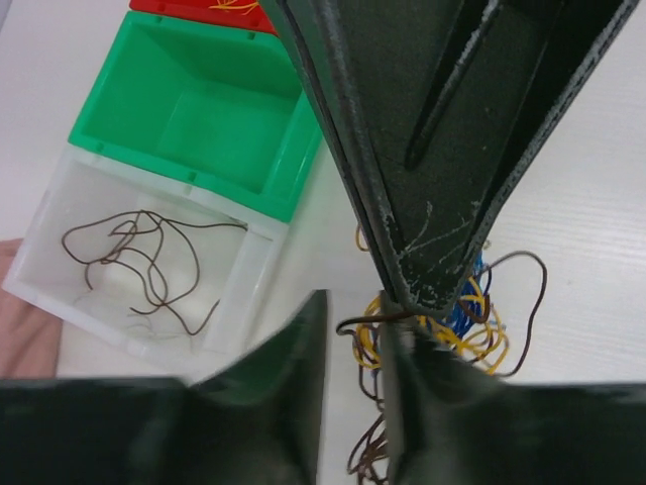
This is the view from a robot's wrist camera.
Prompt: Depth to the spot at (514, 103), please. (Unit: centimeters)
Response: About 8.8 centimeters.

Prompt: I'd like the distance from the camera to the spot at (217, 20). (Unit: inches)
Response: About 13.1 inches.

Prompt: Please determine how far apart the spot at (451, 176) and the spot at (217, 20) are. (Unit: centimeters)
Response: About 30.6 centimeters.

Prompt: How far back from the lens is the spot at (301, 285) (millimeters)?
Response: About 352 millimeters.

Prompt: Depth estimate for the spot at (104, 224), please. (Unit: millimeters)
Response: About 392 millimeters.

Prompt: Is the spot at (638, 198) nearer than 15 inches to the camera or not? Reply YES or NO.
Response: YES.

